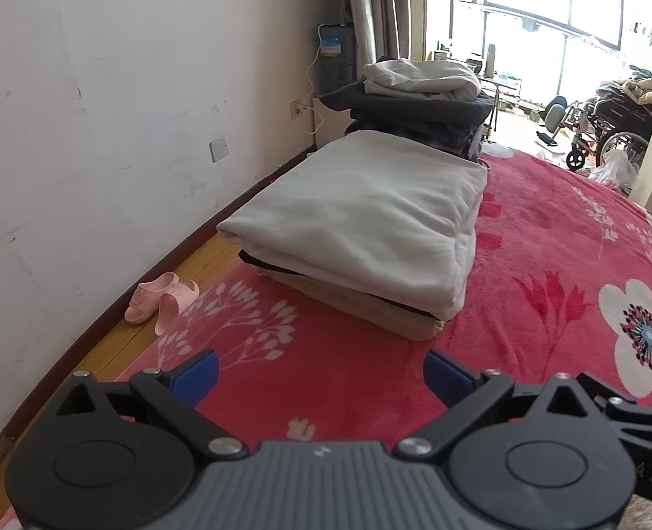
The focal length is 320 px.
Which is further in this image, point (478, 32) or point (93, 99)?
point (478, 32)

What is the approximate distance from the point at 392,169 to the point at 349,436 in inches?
13.18

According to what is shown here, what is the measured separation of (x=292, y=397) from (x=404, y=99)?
1.740 feet

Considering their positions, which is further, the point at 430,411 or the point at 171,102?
the point at 171,102

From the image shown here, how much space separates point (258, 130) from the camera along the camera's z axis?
1.323 metres

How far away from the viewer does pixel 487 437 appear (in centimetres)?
5.8

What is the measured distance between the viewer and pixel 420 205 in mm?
355

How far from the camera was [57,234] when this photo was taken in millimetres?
742

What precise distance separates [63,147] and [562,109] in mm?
2526

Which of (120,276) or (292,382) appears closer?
(292,382)

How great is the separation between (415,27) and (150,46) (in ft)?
4.634

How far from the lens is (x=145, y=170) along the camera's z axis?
3.139 ft

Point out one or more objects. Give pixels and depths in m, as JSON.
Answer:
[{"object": "red flowered blanket", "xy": [534, 249], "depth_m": 0.458}, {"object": "pale grey-white garment", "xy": [362, 223], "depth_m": 0.337}, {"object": "white wall", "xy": [102, 133], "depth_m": 0.771}]

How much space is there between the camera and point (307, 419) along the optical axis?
0.295m

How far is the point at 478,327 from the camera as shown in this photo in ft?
1.179

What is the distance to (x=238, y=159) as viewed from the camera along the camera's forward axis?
1.293 meters

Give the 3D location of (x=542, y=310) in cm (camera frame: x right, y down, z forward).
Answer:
(29.7, 5.9, 37.2)

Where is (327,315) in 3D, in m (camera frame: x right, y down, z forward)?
(0.002, 0.060, 0.383)
